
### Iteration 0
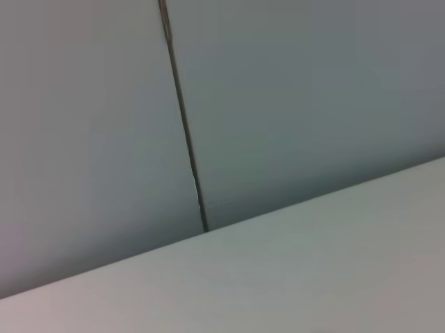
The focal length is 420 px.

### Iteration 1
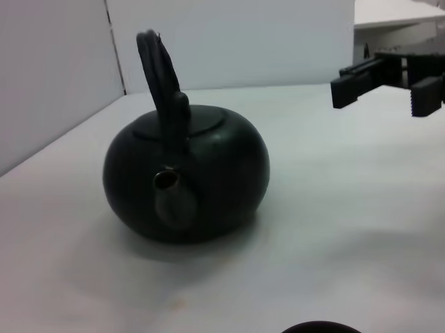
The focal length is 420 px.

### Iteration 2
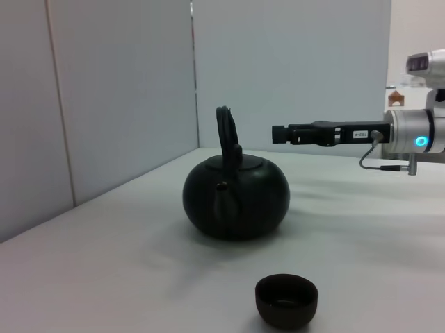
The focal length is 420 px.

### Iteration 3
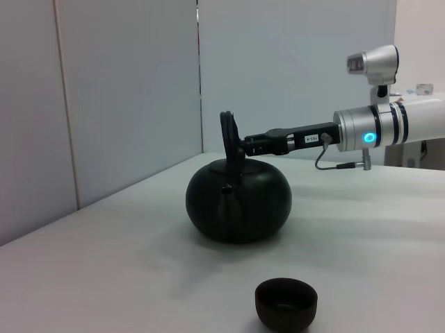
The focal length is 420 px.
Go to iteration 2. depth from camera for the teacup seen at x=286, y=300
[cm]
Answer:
37.1 cm
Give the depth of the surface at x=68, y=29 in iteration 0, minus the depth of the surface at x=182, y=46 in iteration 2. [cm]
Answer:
-59.0 cm
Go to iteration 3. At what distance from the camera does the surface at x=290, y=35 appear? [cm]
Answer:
84.6 cm
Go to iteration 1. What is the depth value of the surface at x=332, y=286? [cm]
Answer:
27.0 cm
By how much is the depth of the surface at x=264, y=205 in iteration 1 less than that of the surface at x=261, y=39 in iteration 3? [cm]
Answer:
50.3 cm
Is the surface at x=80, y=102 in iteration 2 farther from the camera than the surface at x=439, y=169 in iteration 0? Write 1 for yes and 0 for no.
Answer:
1
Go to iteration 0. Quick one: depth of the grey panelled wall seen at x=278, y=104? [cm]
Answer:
35.8 cm
